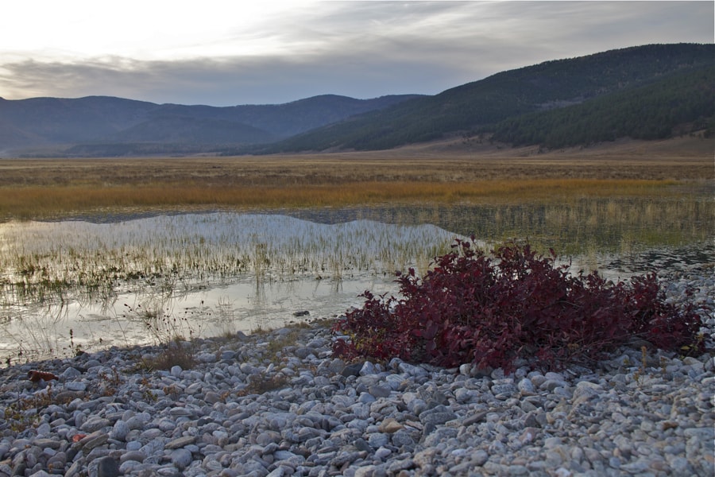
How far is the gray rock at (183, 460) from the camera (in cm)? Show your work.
Endpoints: (182, 448), (182, 470)
Actual size ~ 17.7 cm
Size in pixels = 470 - 448 = 22 px
Focal length ~ 600 px
Distance = focal length * actual size / size in pixels = 600 * 17.7 / 22 = 482.7 cm
